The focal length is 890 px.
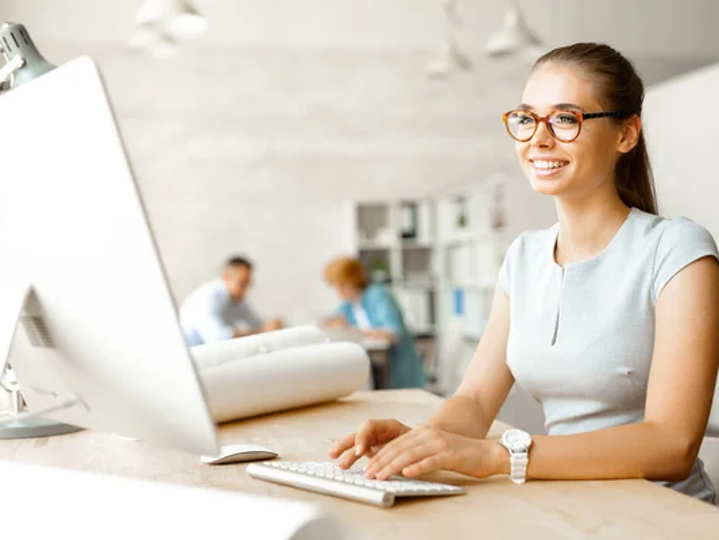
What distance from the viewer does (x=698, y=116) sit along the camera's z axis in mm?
5215

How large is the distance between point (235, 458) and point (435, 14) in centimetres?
905

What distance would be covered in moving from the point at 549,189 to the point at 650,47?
9536 millimetres

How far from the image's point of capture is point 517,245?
5.24 feet

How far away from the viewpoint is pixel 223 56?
9.39 m

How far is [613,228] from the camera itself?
1448 mm

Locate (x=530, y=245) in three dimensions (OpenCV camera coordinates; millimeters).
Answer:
(305, -44, 1580)

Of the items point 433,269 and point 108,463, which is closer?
point 108,463

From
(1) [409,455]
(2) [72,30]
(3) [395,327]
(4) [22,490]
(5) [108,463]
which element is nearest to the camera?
(4) [22,490]

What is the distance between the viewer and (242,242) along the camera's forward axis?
968 cm

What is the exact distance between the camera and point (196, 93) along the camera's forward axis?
30.8 feet

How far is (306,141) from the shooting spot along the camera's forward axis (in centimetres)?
964

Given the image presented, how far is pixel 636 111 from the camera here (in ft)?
4.86

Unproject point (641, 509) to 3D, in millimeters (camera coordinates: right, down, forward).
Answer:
(306, 260, 963)

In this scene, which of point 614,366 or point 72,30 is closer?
point 614,366

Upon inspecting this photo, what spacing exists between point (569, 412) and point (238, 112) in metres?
8.42

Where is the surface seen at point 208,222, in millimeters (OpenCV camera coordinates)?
(-1625, -515, 9595)

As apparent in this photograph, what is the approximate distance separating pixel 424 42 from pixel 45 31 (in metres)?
3.92

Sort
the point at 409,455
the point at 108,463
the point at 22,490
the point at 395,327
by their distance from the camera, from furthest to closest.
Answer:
the point at 395,327, the point at 108,463, the point at 409,455, the point at 22,490

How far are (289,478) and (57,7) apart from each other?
8789mm

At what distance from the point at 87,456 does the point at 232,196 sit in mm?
8375

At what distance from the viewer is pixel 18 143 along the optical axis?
931mm

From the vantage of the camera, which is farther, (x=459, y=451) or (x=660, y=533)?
(x=459, y=451)
